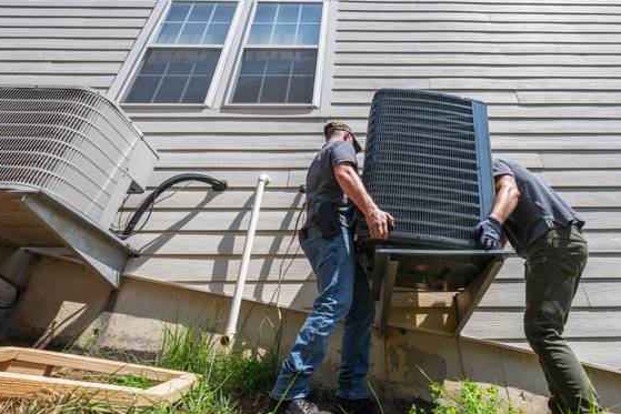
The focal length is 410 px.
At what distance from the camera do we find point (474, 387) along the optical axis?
184 cm

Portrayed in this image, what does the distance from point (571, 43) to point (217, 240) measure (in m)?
4.14

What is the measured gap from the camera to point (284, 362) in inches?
78.2

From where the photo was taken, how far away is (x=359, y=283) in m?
2.31

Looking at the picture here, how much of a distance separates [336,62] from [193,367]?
3.05m

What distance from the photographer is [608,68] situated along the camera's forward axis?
3.93 metres

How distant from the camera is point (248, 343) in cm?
264

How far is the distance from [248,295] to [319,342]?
92 centimetres

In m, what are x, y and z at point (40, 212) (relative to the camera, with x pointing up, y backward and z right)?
(-0.03, -2.24, -1.44)

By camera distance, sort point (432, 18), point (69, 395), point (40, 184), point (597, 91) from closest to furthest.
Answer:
1. point (69, 395)
2. point (40, 184)
3. point (597, 91)
4. point (432, 18)

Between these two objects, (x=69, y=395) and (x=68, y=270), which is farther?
(x=68, y=270)

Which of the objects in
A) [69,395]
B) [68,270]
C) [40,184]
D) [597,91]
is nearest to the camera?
[69,395]

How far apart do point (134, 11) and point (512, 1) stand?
4.40m

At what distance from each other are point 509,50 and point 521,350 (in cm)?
309

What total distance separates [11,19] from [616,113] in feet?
21.2

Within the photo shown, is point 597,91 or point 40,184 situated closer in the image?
point 40,184

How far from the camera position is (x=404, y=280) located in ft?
7.54

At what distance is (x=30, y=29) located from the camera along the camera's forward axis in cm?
458

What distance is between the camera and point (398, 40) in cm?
423

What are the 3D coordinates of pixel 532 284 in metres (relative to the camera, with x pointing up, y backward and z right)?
(-0.40, -2.04, 1.14)

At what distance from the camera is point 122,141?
292cm

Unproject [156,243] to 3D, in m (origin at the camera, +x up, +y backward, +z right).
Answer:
(-0.27, -3.03, -1.12)

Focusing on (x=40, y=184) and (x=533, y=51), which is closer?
(x=40, y=184)
